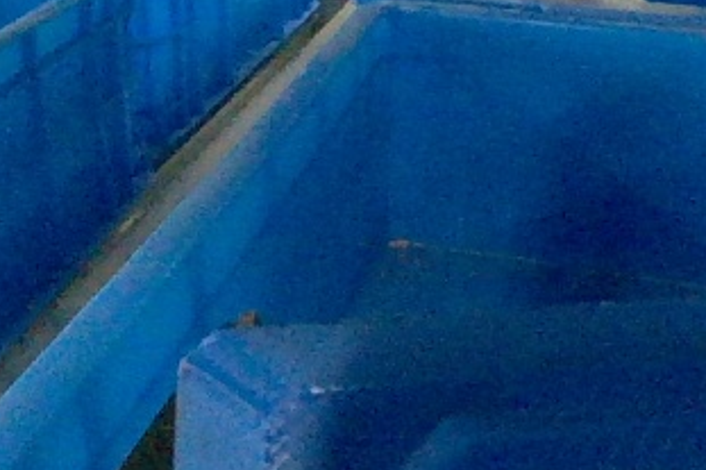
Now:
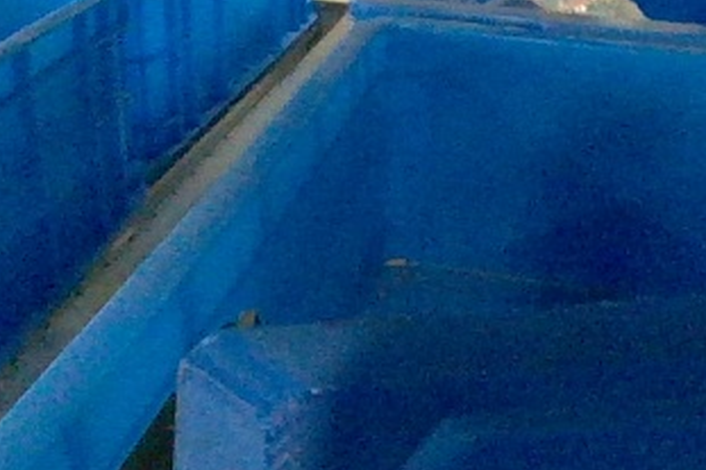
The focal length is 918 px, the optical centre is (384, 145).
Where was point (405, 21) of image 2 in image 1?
[407, 4]
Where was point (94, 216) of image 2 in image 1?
[100, 199]
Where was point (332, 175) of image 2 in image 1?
[336, 155]
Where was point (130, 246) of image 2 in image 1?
[136, 229]
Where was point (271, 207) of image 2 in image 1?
[276, 184]
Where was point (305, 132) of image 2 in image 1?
[309, 111]
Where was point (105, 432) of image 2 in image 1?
[116, 396]
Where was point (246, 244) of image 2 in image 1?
[252, 219]
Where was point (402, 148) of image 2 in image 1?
[405, 130]
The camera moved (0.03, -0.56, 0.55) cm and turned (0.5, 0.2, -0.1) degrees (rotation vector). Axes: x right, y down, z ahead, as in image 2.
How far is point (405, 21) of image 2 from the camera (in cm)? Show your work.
In image 1: (407, 4)
Lens distortion: small
With the camera's turn undone = (407, 4) rotated by (-0.5, -0.2, 0.1) degrees = (404, 12)
Shift in y = 12 - 21 = -9 px, too small to triangulate
Depth ≈ 51.6 cm
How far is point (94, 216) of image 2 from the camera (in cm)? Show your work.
In image 1: (100, 199)
Lens distortion: small
With the camera's turn undone = (100, 199) rotated by (-0.5, -0.2, 0.1) degrees = (96, 207)
Shift in y = 207 - 216 = -9 px, too small to triangulate
Depth ≈ 57.1 cm
